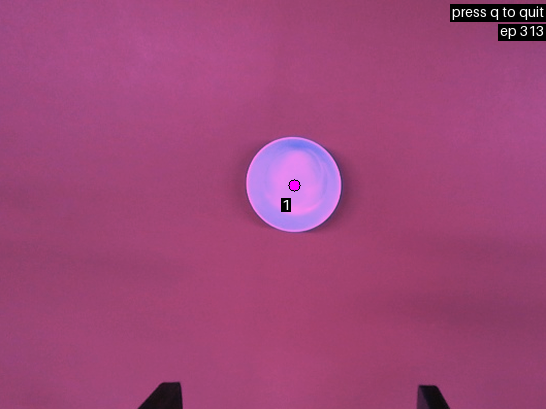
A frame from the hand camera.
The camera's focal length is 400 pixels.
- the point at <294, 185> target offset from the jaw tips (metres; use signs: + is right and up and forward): [-0.033, 0.101, 0.396]
